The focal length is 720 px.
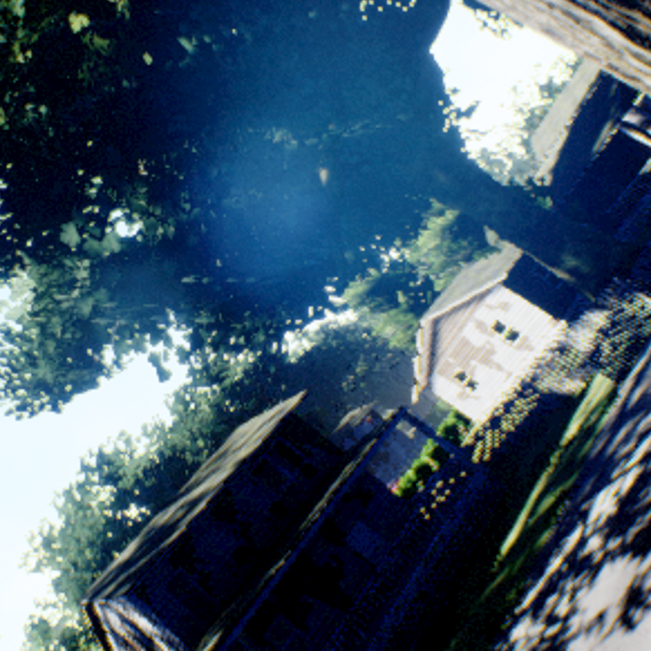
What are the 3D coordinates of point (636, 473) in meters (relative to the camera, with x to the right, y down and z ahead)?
(5.94, 2.84, 15.84)

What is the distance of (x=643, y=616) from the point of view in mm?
11354

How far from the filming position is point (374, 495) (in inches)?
1223

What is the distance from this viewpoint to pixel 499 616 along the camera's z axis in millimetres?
17591

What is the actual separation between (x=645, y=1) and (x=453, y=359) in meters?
39.2

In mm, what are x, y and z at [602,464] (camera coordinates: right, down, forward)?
(6160, 3104, 18284)

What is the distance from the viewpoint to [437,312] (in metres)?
41.5

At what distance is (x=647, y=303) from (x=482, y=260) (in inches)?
747

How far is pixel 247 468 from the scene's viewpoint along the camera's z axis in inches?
1182

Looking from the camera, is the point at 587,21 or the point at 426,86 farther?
the point at 426,86

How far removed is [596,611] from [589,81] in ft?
193

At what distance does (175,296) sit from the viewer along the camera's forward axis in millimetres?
19088

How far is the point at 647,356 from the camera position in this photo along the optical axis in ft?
70.3

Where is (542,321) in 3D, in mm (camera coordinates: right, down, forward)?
(10540, -406, 38931)

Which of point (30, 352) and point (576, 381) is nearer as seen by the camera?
point (30, 352)

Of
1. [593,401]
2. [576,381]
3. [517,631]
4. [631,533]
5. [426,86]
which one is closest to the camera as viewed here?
[631,533]

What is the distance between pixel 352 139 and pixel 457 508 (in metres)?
12.9

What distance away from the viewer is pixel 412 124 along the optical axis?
916 inches

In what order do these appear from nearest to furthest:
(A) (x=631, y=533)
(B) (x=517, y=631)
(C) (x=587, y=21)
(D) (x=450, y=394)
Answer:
(C) (x=587, y=21), (A) (x=631, y=533), (B) (x=517, y=631), (D) (x=450, y=394)

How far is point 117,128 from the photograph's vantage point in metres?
20.4

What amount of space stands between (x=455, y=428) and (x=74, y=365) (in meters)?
38.1

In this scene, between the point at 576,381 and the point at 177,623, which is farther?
the point at 576,381

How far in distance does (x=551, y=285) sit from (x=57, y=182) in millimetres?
27077
